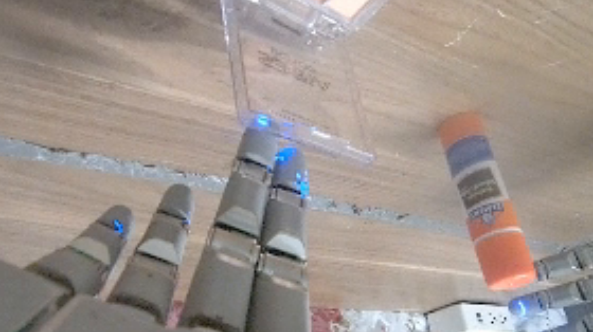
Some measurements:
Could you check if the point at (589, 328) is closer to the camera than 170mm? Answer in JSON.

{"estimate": false}

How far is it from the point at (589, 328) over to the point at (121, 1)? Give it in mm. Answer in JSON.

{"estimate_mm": 387}

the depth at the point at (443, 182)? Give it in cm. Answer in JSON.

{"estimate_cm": 40.8}

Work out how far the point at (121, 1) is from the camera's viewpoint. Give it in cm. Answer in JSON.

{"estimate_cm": 20.4}

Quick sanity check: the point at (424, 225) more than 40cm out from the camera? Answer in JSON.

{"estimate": true}

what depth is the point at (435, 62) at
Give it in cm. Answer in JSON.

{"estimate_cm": 27.7}

